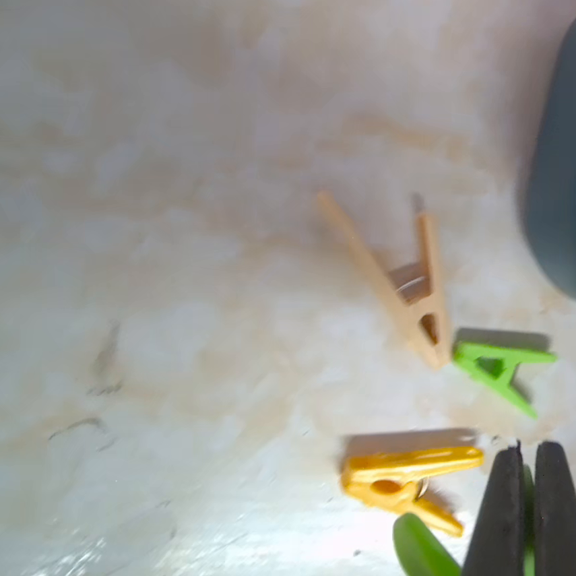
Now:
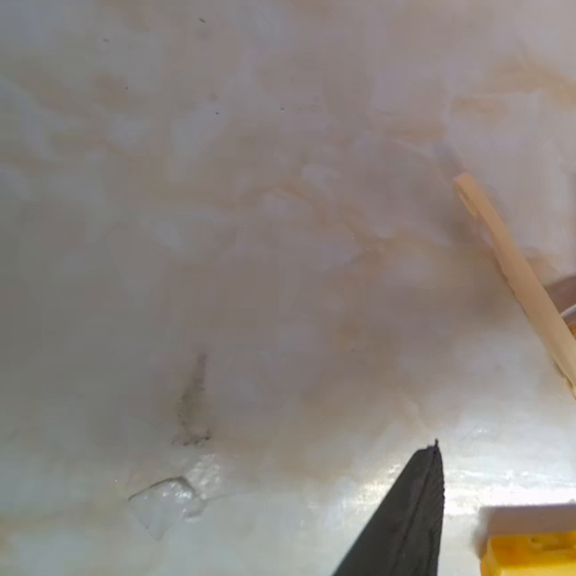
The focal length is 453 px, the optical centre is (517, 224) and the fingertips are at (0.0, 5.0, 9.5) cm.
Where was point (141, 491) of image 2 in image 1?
[59, 431]
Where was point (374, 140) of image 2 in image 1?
[255, 169]
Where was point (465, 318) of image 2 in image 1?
[328, 296]
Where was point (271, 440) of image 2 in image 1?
[170, 389]
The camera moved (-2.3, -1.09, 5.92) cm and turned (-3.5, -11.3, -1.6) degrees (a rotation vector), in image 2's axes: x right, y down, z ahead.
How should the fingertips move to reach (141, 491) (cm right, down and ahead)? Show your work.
Match in image 1: (59, 431)
Lens distortion: small
Without the rotation = (59, 431) rotated by (3.5, 11.3, 1.6) degrees = (215, 361)
Disparity in y = 361 - 491 = -130 px
Pixels from centre = 361 - 224 = 137 px
Depth = (focal length · move down - pixels from centre · move ahead) / disparity = (453 · (-1.09) - 137 · 5.92) / (-130) = (-493.77 - 811.04) / (-130) = -1304.81 / (-130) = 10.0 cm
Right of the camera ≈ -8.4 cm
Down from the camera ≈ 5.5 cm
Offset = (right, down, depth) - fingertips = (-8.4, 5.5, 10.0) - (0.0, 5.0, 9.5) = (-8.4, 0.5, 0.5) cm
If I closed now, would that point be between the fingertips? no
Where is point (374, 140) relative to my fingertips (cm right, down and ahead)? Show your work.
Match in image 1: (255, 169)
Lens distortion: small
Without the rotation = (255, 169) rotated by (3.5, 11.3, 1.6) degrees = (363, 141)
Disparity in x = 363 - 374 = -11 px
Pixels from centre = 363 - 517 = -154 px
Depth = (focal length · move right - pixels from centre · move ahead) / disparity = (453 · (-2.3) - (-154) · 5.92) / (-11) = (-1041.9 - (-911.68)) / (-11) = -130.22 / (-11) = 11.8 cm
Right of the camera ≈ -3.8 cm
Down from the camera ≈ -2.0 cm
Offset = (right, down, depth) - fingertips = (-3.8, -2.0, 11.8) - (0.0, 5.0, 9.5) = (-3.8, -7.0, 2.3) cm
If I closed now, would that point be between the fingertips? no
